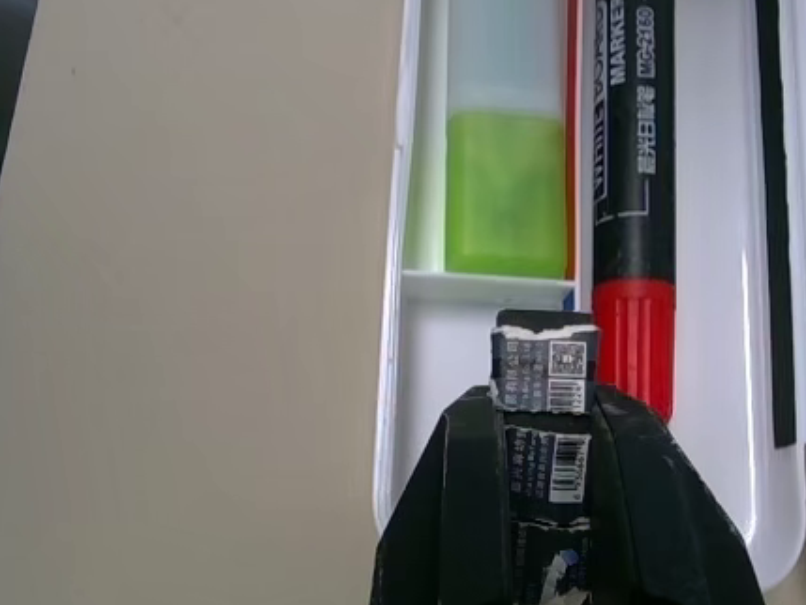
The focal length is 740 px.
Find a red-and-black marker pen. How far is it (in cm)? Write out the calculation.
Pixel: (632, 166)
Opposite edges: (592, 171), (673, 171)
Apparent size = 673 − 592 = 81 px
True size ≈ 1.7 cm
Depth = focal length × true size / apparent size = 740 × 1.7 / 81 = 15.5 cm
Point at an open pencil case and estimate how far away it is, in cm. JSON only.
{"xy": [778, 465], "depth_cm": 15.6}
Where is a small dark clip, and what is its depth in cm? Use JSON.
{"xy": [543, 376], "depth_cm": 11.7}
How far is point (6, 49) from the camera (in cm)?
31.4
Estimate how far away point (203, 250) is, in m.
0.16
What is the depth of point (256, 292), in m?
0.16
